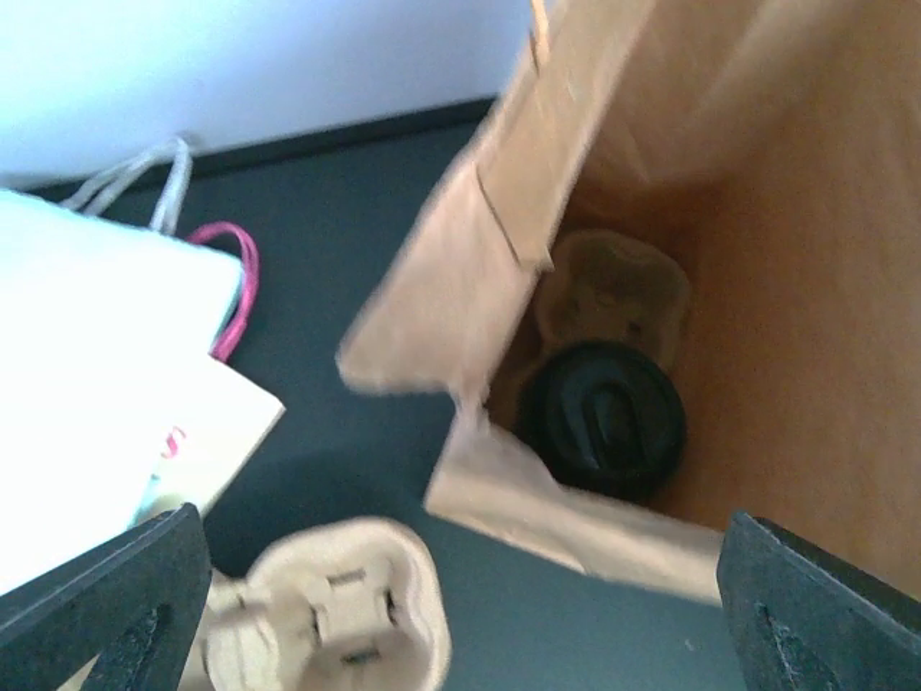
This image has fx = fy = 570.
Turning the image 90 degrees counterclockwise, in which half would the brown bag at (740, 136) land, bottom or top?
top
Which edge of the photo, right or left, is the brown bag at (740, 136) farther from?
left
